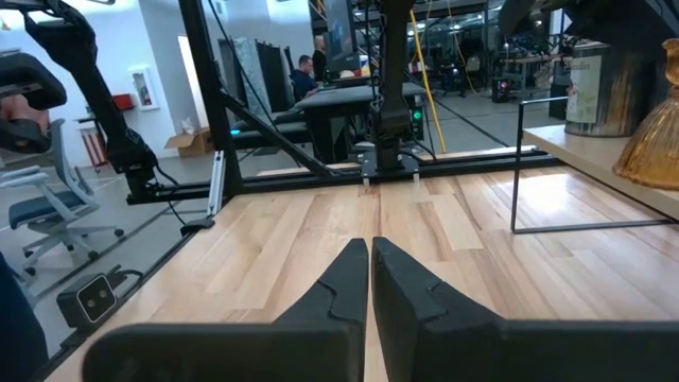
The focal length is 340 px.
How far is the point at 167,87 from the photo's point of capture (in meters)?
4.991

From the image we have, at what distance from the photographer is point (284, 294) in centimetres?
41.5

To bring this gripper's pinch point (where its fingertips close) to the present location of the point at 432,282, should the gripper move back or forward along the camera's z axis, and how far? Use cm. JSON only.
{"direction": "back", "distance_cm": 3.5}

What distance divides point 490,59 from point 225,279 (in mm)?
5233

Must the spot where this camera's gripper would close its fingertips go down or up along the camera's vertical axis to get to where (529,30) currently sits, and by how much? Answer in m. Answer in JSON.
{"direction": "up", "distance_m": 0.145}

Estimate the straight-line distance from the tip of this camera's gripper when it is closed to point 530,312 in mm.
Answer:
306

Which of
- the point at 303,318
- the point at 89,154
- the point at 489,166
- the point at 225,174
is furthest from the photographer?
the point at 89,154

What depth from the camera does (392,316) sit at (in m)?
0.079

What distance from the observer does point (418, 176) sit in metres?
0.727

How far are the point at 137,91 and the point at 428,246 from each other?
550.7 centimetres

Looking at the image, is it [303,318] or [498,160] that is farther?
[498,160]

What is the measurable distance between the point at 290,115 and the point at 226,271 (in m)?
0.967

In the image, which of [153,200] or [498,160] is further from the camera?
[153,200]

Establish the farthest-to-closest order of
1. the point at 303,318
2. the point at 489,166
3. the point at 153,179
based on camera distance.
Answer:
the point at 153,179, the point at 489,166, the point at 303,318

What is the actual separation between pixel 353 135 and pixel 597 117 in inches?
39.58

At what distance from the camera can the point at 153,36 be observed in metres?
4.754

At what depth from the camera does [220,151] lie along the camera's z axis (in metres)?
0.778

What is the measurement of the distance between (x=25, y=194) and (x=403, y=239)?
2.902m

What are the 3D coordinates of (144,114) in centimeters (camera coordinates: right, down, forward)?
(-279.8, -114.9, 496.5)

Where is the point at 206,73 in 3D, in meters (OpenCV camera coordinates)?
(-0.274, -0.250, 0.717)

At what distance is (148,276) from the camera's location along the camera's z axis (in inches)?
19.67

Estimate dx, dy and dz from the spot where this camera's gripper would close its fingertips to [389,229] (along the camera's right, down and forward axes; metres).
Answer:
(0.073, 0.039, 0.433)

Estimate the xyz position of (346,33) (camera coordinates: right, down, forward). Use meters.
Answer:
(0.035, -0.598, 1.282)

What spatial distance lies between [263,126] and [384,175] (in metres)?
0.283

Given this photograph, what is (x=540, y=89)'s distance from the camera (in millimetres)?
4724

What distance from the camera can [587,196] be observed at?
0.556 meters
